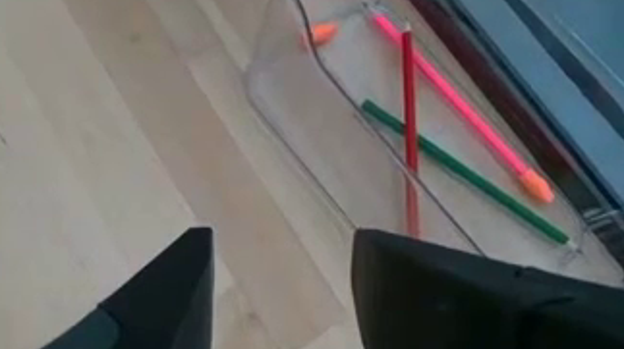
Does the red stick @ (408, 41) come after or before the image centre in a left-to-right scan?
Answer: After
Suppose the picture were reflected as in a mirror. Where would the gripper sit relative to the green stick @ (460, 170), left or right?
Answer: Right
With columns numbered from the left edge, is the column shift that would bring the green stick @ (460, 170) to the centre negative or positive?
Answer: Negative
